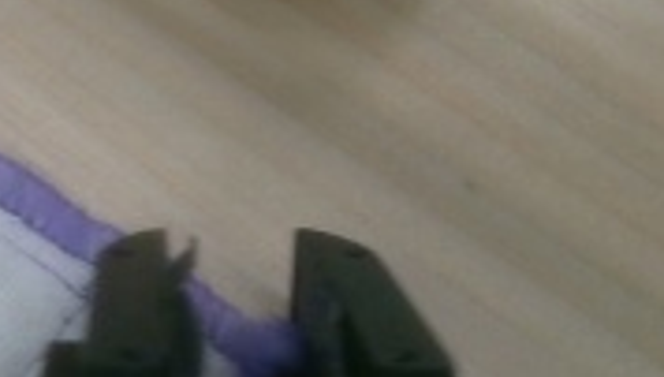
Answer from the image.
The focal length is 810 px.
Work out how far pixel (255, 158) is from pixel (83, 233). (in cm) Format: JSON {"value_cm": 2.9}
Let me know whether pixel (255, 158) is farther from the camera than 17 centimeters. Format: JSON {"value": false}
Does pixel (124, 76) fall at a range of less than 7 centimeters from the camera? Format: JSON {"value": false}
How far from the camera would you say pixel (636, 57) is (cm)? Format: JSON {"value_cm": 14.8}
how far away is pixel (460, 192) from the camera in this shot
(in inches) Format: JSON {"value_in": 5.2}
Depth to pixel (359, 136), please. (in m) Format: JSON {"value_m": 0.133}
